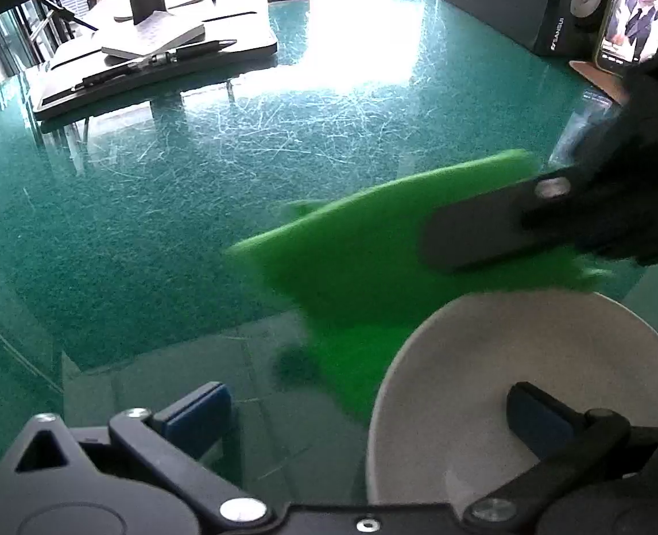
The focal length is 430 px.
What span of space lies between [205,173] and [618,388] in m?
0.23

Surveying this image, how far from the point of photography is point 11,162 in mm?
256

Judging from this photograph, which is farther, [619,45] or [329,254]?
[619,45]

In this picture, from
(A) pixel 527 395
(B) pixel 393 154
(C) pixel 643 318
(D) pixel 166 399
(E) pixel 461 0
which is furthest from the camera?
(E) pixel 461 0

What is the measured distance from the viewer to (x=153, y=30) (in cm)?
33.5

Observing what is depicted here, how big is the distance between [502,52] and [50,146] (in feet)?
1.37

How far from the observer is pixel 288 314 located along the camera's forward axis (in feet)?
0.59

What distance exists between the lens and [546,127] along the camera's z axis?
0.924 feet

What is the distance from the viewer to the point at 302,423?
0.15 m

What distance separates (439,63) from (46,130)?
13.22 inches

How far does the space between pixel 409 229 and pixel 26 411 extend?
175mm

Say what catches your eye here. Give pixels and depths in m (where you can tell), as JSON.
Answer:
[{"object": "notebook", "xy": [157, 37], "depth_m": 0.326}, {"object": "phone", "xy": [636, 16], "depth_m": 0.311}, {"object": "white bowl", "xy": [479, 346]}, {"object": "bare green desk", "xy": [133, 232], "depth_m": 0.209}]

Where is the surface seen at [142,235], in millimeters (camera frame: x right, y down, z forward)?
(-97, -17, 208)

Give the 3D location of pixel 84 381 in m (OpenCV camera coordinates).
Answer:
(-0.106, 0.047, 0.157)

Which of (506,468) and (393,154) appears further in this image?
(393,154)

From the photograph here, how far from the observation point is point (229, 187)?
229mm

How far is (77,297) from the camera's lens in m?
0.18

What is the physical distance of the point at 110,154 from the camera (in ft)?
0.83
